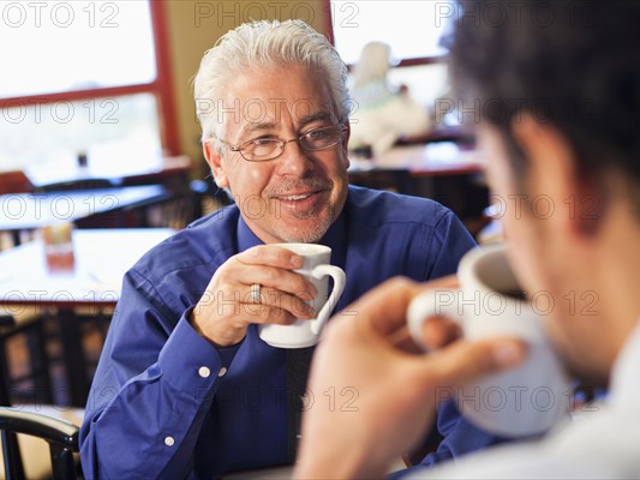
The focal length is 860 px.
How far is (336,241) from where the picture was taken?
5.59ft

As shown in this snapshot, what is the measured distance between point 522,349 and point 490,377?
3cm

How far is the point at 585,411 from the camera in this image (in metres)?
1.17

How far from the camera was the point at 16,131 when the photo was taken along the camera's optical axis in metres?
7.51

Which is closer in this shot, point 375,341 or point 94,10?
point 375,341

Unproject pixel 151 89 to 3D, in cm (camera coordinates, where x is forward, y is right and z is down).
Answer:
(779, -152, -137)

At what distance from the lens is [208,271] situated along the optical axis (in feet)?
5.47

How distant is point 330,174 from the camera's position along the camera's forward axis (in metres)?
1.68

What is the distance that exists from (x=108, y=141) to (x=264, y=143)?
647 centimetres

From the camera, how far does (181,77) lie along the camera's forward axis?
25.7ft

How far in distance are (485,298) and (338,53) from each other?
1.13 meters

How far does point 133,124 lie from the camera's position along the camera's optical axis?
7883 mm

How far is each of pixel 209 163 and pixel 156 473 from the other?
0.68 meters

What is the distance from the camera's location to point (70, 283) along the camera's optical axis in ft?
9.18

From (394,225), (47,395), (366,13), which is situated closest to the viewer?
(394,225)

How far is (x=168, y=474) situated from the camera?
148 centimetres

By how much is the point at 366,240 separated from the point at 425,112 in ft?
16.4

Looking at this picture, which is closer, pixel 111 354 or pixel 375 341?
pixel 375 341

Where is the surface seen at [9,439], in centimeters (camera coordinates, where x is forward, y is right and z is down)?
(148, -53, 34)

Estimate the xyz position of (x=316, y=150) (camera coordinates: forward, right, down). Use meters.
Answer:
(1.68, -0.01, -0.17)

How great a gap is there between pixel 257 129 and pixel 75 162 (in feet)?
18.9

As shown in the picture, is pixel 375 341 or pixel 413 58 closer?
pixel 375 341

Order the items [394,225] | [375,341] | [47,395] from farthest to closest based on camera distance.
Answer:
[47,395]
[394,225]
[375,341]
